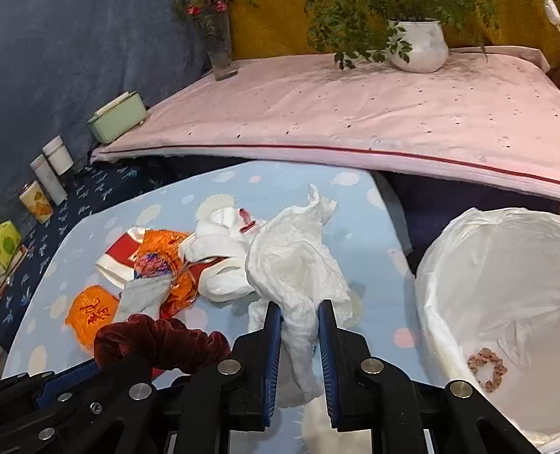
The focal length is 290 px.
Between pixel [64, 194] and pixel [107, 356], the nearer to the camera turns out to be pixel [107, 356].
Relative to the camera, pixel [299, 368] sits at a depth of 0.121 meters.
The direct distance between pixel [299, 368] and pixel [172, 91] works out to 1.285 meters.
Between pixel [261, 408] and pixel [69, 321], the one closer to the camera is pixel [261, 408].
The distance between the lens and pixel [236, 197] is 0.434 meters.
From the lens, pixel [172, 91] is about 1.112 meters away.
